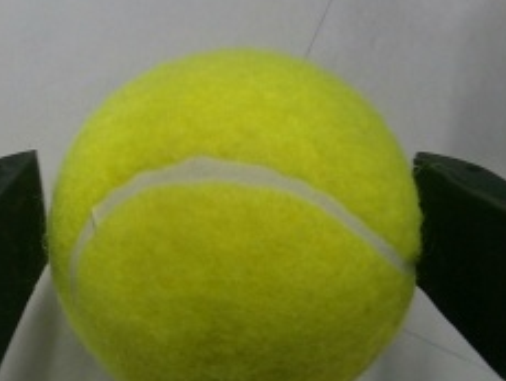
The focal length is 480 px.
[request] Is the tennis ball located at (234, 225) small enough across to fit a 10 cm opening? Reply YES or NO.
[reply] YES
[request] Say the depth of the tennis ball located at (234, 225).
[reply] 2.3 in
